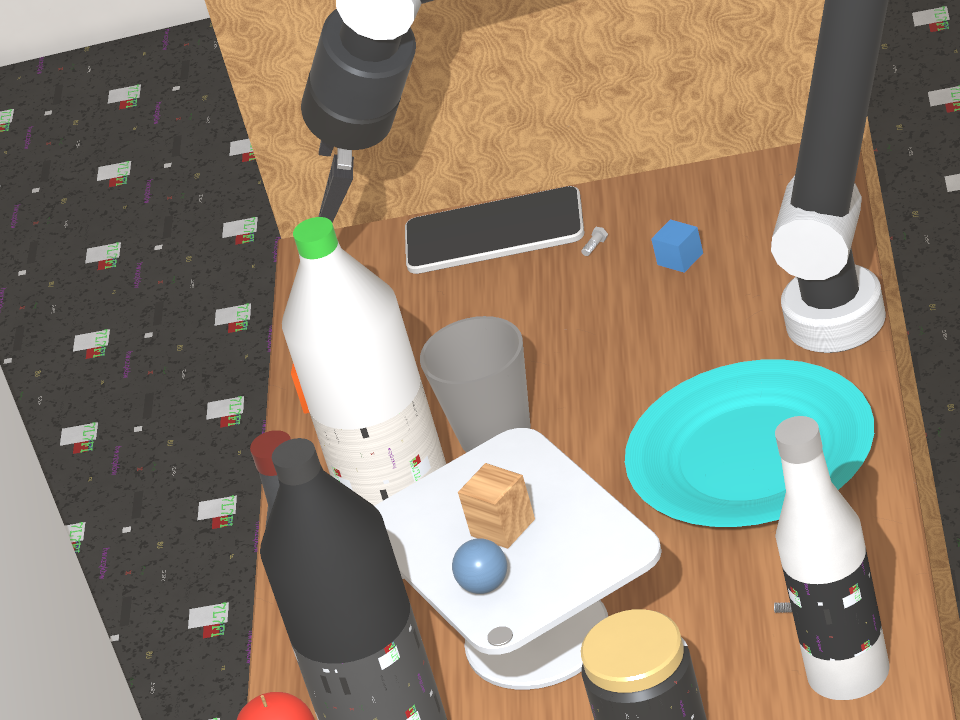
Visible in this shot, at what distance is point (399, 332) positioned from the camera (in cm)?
251.3

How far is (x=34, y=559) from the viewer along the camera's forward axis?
3116mm

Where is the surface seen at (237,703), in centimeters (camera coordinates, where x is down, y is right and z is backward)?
(39.8, -28.1, -391.8)

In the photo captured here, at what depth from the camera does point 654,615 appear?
2384 millimetres

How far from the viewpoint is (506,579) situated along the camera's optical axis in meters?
2.434

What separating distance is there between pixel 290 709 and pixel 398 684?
13.4 cm

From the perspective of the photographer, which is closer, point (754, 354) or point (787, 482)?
point (787, 482)

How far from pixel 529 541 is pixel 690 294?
43.0 centimetres

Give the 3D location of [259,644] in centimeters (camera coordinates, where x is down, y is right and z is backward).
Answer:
(21.9, -17.0, -260.3)

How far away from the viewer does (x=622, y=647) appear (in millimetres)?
2366

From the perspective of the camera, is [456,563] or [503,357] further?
[503,357]

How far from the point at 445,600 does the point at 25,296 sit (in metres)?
2.312

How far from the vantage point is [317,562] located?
7.493 feet

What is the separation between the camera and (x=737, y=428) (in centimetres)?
267.0

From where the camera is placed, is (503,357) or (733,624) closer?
(733,624)

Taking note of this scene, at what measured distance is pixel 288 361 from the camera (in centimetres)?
287.3

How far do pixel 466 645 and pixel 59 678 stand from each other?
0.705 m
